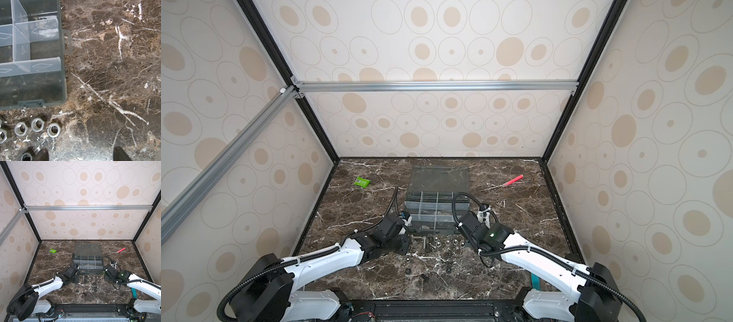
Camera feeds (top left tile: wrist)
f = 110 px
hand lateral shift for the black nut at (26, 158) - Left 0.098 metres.
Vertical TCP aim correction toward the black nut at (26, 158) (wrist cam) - Down.
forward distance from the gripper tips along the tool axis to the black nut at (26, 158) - 0.069 metres.
